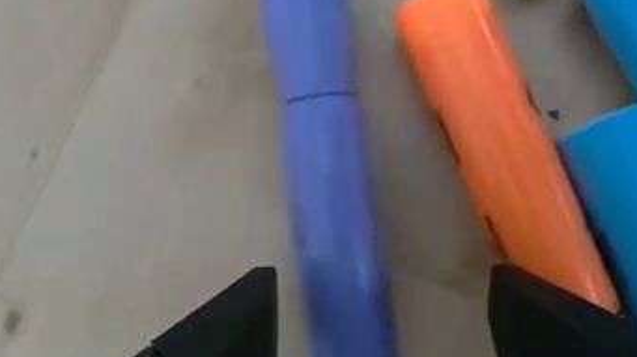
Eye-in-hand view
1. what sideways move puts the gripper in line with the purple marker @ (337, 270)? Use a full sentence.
The left-right offset of the purple marker @ (337, 270) with respect to the end effector is 7 mm left.
